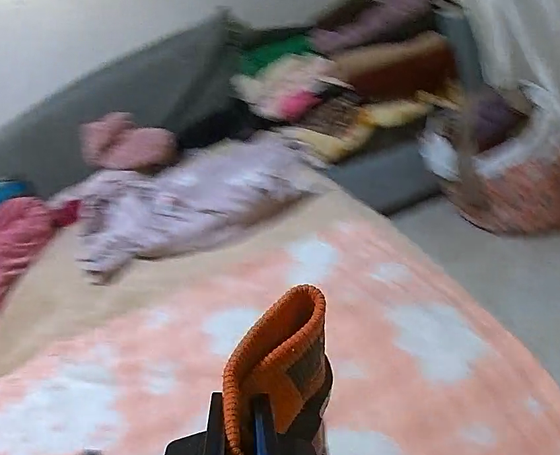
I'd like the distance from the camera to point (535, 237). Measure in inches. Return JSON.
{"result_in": 47.4}
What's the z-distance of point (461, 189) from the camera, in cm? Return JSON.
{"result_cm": 133.2}
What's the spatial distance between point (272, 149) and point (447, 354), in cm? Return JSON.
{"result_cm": 98.2}
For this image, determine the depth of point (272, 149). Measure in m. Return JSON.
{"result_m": 1.278}
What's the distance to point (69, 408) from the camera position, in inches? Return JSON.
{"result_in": 20.5}
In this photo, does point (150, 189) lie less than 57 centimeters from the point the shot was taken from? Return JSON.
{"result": false}
